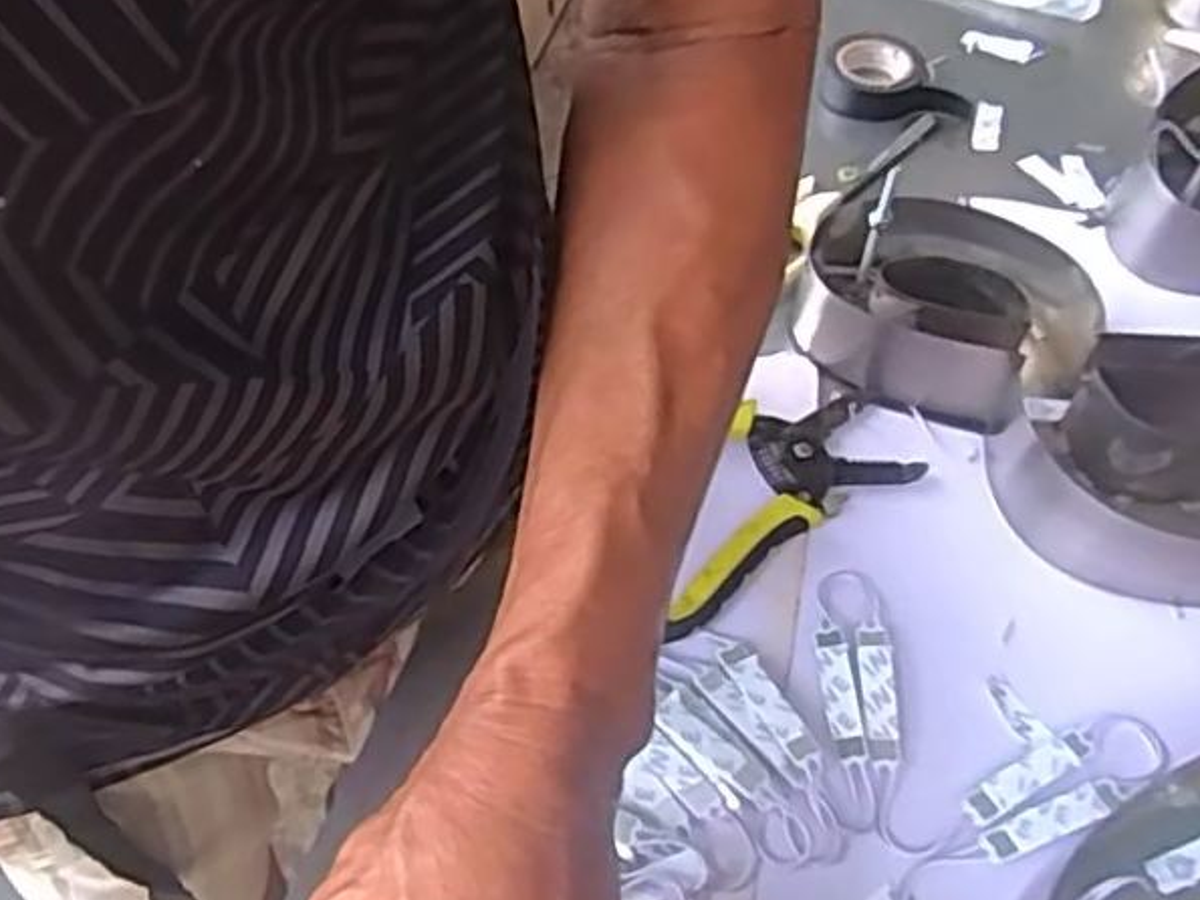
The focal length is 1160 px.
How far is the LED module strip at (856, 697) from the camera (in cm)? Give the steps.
Endpoints: (845, 572), (874, 822)
True size ≈ 10.3 cm
Apparent size = sqrt((874 - 845)^2 + (822 - 572)^2) = 252 px
Distance = focal length * true size / apparent size = 1160 * 10.3 / 252 = 47.4 cm
